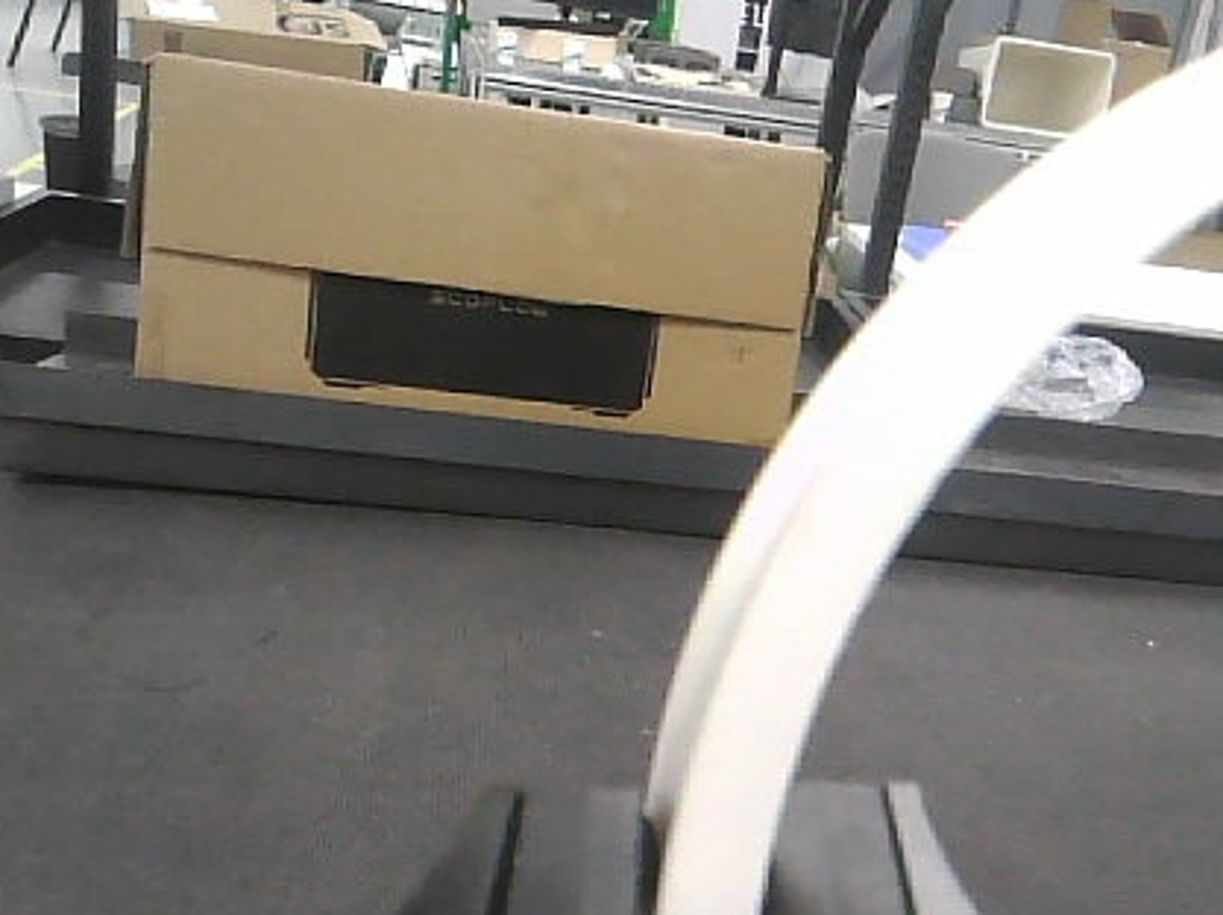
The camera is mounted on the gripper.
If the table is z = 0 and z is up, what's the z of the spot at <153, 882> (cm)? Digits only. 0.0
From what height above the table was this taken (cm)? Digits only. 41.5
